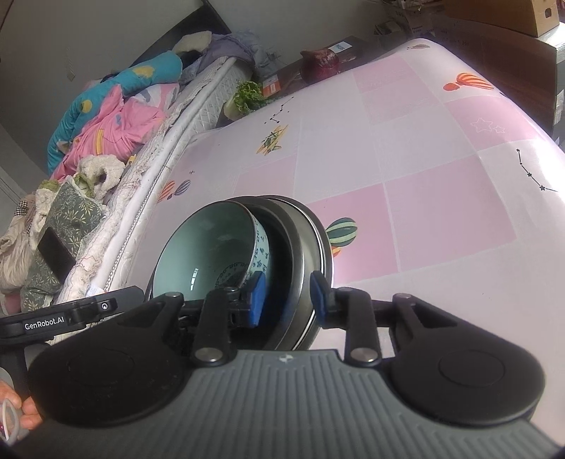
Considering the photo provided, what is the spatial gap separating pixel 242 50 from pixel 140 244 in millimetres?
1368

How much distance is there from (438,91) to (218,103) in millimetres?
1039

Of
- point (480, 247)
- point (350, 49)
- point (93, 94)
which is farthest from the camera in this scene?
point (93, 94)

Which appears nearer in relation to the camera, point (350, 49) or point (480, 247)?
point (480, 247)

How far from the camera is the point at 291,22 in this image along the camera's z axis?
144.8 cm

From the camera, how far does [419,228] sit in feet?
0.649

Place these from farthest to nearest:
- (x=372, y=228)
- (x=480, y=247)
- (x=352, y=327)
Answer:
(x=372, y=228) > (x=480, y=247) > (x=352, y=327)

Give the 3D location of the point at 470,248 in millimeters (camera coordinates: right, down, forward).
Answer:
(139, 24, 163)

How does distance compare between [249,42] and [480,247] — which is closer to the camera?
[480,247]

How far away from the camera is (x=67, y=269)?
0.481 meters

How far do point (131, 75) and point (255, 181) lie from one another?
3.411 feet

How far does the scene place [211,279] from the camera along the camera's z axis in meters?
0.241

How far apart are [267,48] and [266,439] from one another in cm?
199.0

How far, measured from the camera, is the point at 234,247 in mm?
239

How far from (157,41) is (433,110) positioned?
2.040 metres

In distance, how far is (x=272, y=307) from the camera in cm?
16.1

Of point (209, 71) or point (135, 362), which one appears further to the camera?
point (209, 71)

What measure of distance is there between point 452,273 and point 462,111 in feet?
0.663

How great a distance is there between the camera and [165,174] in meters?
0.722

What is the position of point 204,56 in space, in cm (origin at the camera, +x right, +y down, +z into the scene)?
(-48.7, -95.9, 132.1)

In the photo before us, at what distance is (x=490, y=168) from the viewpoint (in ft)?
0.609

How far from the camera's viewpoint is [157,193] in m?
0.679

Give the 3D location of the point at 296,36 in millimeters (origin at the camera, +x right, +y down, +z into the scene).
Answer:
(70, -1246, 1526)
